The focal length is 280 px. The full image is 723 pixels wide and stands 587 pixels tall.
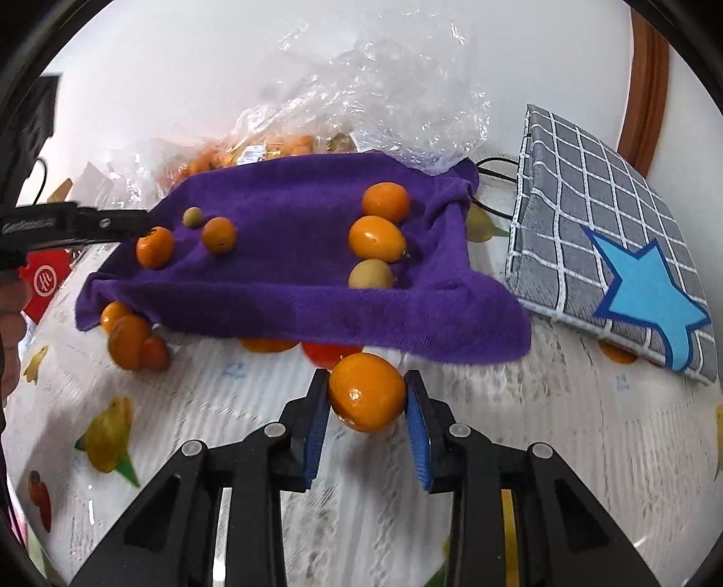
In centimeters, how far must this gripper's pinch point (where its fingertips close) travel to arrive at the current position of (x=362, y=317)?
3.3

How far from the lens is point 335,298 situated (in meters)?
0.136

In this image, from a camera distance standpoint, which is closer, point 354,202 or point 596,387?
point 596,387

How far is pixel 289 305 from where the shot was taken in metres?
0.142

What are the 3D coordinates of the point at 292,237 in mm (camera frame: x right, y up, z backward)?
(-63, 58, -222)

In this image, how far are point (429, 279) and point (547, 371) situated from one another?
8.9 centimetres

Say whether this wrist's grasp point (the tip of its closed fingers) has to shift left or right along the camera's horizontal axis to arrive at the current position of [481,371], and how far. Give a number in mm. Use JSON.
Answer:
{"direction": "right", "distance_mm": 61}

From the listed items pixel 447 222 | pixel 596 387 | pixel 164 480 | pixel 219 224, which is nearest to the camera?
pixel 164 480

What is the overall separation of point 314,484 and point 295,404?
0.051m

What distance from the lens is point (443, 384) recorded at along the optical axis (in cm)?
13.8

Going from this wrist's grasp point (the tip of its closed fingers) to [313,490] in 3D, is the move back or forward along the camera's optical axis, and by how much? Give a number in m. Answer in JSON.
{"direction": "back", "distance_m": 0.023}

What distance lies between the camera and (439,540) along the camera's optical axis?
8.6 centimetres

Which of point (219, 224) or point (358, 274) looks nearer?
point (358, 274)

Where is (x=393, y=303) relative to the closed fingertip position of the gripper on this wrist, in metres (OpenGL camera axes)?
(0.011, 0.038, -0.003)

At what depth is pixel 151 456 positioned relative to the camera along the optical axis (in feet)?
0.361

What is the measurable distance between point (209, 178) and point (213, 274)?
0.606ft

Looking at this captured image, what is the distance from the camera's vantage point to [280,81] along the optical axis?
1.034 feet

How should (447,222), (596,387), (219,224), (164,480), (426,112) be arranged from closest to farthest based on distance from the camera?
(164,480) < (596,387) < (447,222) < (219,224) < (426,112)

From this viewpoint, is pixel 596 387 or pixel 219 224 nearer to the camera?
pixel 596 387

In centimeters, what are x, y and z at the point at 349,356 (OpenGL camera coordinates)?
(-0.8, -2.1, -11.5)

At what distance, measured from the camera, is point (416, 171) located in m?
0.241

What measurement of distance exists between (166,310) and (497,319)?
210 millimetres

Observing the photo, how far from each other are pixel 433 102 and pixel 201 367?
12.39 inches

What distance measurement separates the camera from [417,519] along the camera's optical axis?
0.311 feet

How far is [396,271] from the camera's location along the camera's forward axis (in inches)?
7.10

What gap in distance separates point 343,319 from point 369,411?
57 mm

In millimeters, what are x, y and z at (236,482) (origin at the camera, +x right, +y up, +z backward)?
(-33, -44, -53)
